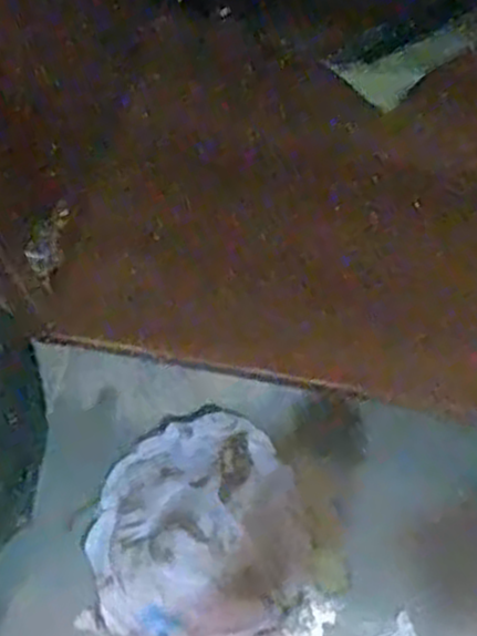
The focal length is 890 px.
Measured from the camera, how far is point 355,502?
2.358 feet

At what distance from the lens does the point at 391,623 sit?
2.273 ft

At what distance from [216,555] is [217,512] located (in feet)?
0.102

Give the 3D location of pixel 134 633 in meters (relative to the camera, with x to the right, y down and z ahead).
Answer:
(-0.078, 0.234, 0.690)

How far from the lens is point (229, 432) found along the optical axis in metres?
0.737

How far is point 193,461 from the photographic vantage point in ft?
2.416

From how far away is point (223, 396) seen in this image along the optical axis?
74.5cm

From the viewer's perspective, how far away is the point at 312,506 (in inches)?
28.43

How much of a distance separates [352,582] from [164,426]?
7.53 inches

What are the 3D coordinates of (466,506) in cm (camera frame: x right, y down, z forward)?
(17.7, 14.6, 70.5)

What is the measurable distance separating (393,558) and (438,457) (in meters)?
0.085

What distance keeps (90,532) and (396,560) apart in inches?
9.44

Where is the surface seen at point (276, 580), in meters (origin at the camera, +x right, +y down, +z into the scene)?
(0.029, 0.196, 0.692)

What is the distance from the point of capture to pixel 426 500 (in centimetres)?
71.1

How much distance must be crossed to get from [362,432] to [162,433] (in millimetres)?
164

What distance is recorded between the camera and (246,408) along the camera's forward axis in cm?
73.8

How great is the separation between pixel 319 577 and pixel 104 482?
185 mm

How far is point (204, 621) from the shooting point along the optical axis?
69.0cm
